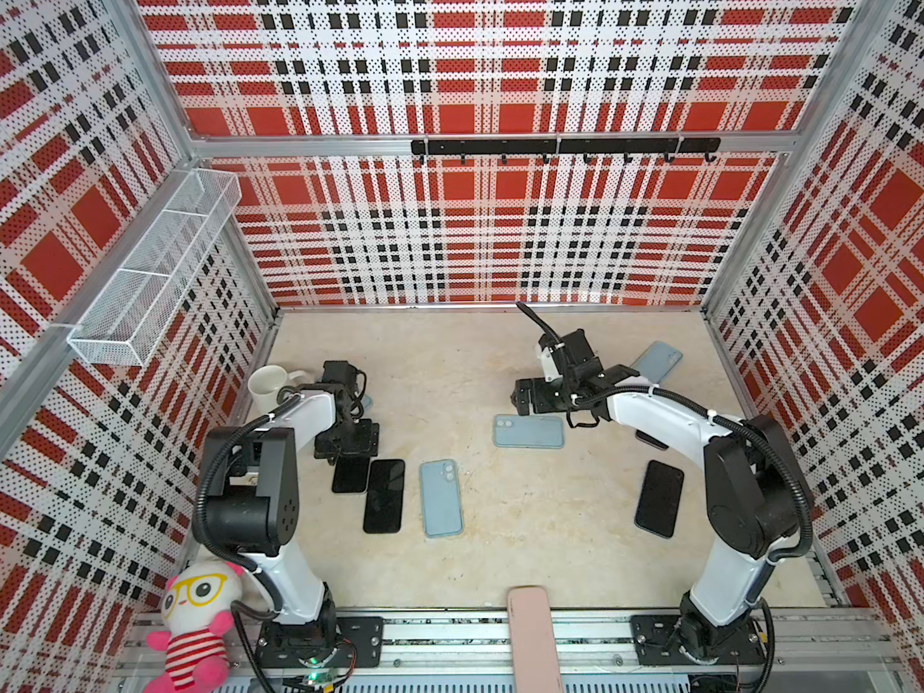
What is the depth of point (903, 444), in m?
0.72
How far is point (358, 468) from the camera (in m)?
0.94
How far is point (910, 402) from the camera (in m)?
0.71
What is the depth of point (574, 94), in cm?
85.9
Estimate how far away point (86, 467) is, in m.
0.68
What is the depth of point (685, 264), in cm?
118.1
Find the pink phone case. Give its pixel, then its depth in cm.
(534, 652), 72.4 cm
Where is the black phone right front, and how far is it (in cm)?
(652, 508), 90.4 cm
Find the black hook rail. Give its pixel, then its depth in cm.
(666, 147), 89.9 cm
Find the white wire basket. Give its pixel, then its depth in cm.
(120, 325), 69.5 cm
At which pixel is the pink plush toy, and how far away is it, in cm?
(193, 643), 69.6 cm
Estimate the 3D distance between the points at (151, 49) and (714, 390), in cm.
127.7
